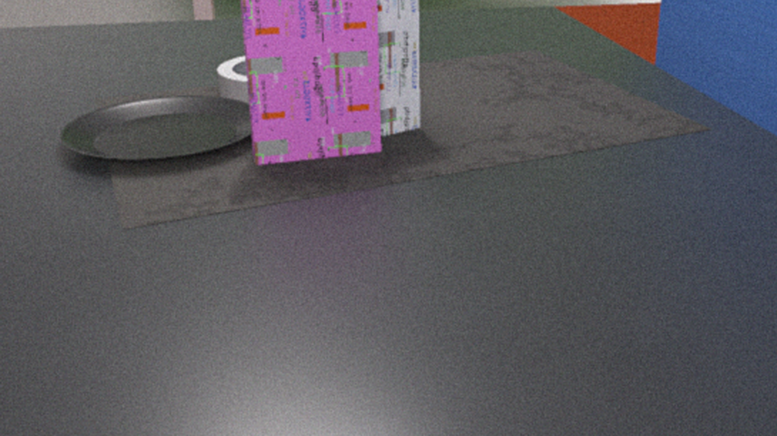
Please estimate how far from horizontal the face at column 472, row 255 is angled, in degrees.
0
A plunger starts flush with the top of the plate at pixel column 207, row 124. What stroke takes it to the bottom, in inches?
0.3
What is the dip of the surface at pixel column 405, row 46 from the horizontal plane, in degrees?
90
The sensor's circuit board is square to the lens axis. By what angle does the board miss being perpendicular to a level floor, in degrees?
25
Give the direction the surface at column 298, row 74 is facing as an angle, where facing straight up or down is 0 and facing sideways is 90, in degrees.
90
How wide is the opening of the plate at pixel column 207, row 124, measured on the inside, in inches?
5.6
